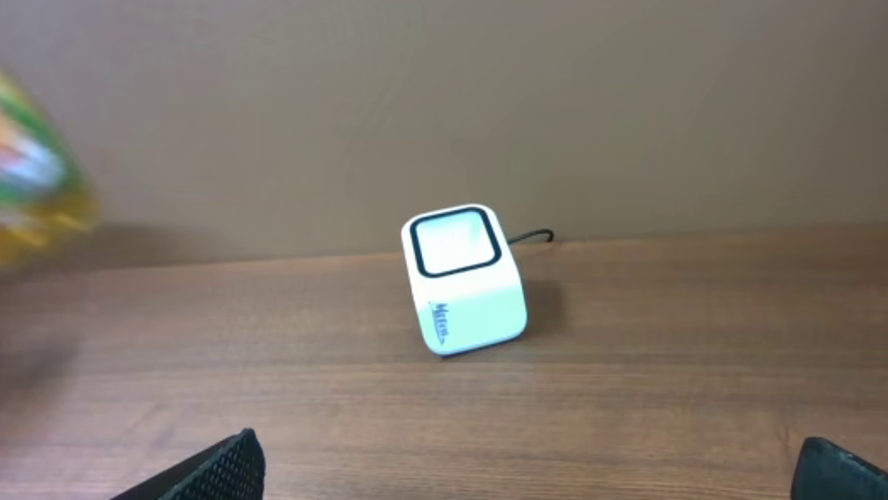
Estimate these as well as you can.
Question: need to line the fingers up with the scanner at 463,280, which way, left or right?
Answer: left

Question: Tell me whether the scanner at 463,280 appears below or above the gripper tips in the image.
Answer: above

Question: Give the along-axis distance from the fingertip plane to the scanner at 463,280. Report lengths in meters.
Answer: 0.333

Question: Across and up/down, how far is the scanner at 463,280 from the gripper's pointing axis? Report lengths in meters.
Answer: 0.056 left; 0.131 down

